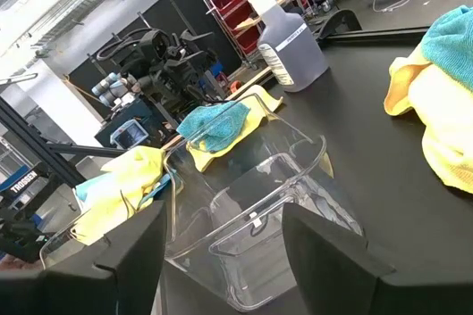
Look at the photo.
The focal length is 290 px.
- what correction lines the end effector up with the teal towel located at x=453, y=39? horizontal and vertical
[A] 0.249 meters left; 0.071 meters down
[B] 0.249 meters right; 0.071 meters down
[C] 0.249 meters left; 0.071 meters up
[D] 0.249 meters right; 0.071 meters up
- D
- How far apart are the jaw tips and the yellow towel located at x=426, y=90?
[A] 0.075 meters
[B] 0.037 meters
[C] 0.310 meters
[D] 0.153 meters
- C
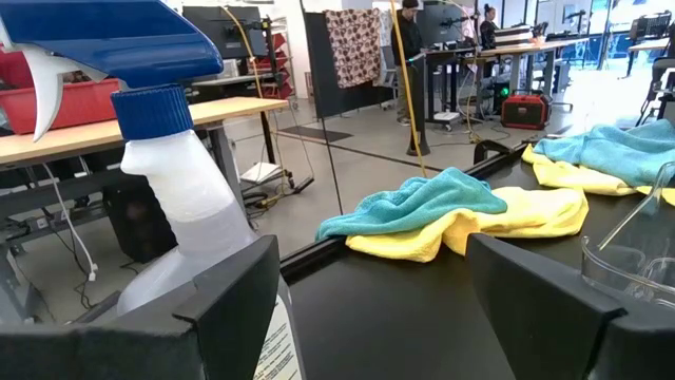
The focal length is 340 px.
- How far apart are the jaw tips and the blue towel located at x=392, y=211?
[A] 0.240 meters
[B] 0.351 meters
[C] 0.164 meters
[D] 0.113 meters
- B
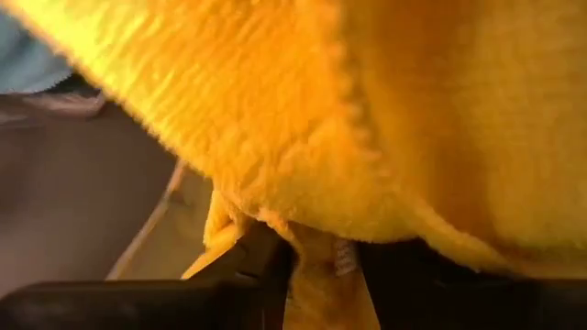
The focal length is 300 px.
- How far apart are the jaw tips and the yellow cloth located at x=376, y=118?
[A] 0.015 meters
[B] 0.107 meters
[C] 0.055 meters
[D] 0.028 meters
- C
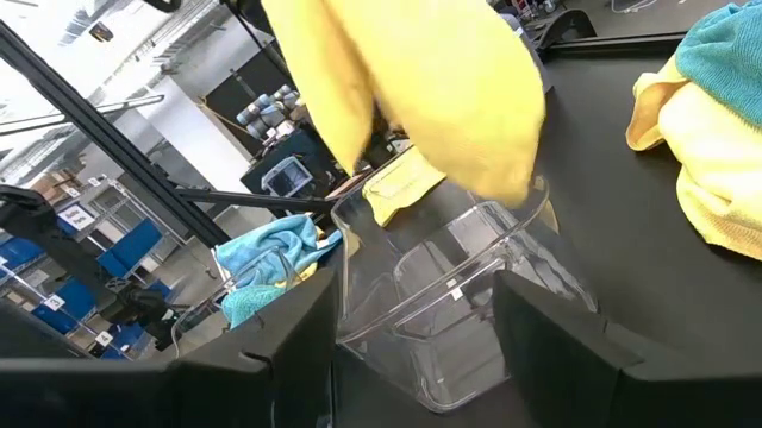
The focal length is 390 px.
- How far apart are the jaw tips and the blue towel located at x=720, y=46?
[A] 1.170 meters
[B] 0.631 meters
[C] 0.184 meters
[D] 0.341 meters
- D
